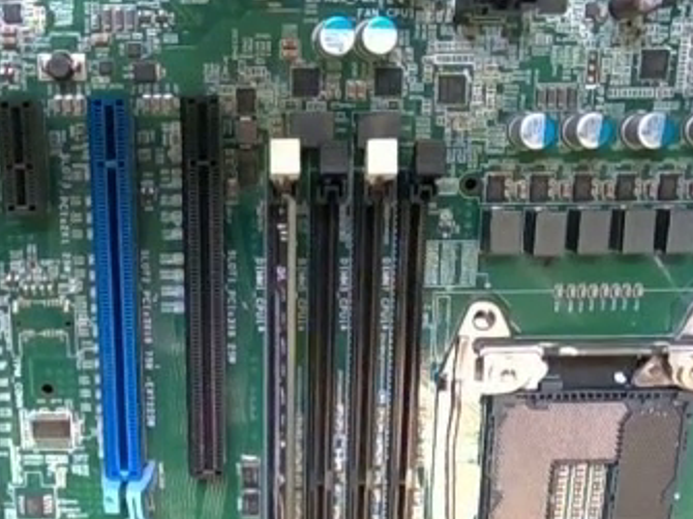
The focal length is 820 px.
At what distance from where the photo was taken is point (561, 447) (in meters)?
0.211

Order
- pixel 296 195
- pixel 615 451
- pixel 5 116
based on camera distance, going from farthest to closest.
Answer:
pixel 615 451 → pixel 296 195 → pixel 5 116

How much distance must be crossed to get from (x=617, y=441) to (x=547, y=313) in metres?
0.039

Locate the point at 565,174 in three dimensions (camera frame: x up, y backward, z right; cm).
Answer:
(1.9, -20.3, 5.0)

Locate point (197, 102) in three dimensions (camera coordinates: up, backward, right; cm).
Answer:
(3.4, -17.7, -3.2)

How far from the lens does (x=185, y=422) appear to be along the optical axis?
0.654 ft

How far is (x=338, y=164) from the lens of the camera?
0.577 feet

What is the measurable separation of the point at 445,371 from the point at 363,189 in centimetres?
4.9

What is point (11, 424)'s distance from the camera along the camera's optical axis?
0.192 m

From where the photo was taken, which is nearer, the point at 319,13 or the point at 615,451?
the point at 319,13

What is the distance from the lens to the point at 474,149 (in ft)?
0.653

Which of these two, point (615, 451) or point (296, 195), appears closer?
point (296, 195)

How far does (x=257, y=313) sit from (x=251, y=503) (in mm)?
50

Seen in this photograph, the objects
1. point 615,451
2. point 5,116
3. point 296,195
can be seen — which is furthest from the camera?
point 615,451

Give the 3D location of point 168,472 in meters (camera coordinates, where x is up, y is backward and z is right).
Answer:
(-0.054, -0.200, -0.045)

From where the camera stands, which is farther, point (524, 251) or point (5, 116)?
point (524, 251)

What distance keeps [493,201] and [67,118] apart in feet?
0.332

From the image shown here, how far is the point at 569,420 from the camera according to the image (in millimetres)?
211

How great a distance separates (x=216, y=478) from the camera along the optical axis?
201 millimetres

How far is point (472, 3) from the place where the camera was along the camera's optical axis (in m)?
0.185

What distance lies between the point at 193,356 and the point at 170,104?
0.058 m

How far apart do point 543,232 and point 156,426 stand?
0.340ft

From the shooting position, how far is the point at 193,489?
202 mm
